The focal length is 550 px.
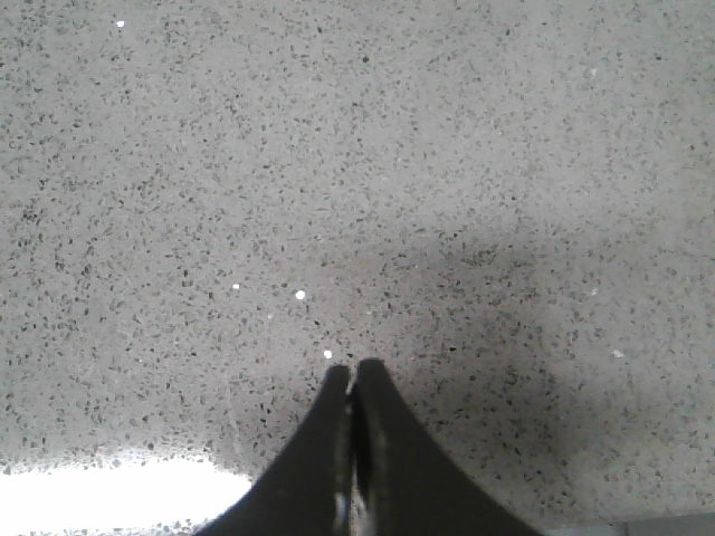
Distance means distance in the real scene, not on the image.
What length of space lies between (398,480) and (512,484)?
0.586ft

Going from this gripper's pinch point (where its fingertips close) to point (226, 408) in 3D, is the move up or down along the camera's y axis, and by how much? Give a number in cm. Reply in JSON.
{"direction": "down", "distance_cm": 3.1}

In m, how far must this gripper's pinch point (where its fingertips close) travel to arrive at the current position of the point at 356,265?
0.132

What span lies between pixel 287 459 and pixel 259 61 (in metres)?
0.226

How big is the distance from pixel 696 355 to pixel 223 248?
21.4cm

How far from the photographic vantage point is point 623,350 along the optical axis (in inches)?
9.59

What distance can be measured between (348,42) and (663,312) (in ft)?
0.633

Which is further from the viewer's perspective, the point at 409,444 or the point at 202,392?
the point at 202,392

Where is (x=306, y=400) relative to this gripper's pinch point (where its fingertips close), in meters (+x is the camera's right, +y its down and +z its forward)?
(-0.023, 0.029, 0.114)

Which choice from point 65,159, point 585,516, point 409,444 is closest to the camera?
point 409,444

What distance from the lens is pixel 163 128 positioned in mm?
255

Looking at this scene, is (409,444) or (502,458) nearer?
(409,444)

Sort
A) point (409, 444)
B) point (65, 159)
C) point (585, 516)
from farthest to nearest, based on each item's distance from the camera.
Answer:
point (65, 159) > point (585, 516) > point (409, 444)

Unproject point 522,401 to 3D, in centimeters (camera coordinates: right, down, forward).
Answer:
(7.2, 6.2, 23.6)

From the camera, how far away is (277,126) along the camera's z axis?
10.18 inches

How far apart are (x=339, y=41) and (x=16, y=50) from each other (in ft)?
0.498

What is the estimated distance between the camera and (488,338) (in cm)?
24.1

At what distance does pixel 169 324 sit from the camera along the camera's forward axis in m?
0.235

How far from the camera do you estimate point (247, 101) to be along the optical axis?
0.855ft

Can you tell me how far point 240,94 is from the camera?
0.261 m

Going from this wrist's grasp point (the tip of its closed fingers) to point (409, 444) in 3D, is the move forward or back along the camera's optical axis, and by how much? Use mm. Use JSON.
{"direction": "back", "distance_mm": 35}

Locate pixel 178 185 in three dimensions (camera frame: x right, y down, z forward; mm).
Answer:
(-79, -31, 249)

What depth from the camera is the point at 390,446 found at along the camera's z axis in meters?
0.081

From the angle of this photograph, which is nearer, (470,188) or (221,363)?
(221,363)

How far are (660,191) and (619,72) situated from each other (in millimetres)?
64

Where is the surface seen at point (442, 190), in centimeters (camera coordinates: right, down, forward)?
(4.1, -3.0, 25.6)

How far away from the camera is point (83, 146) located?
9.88 inches
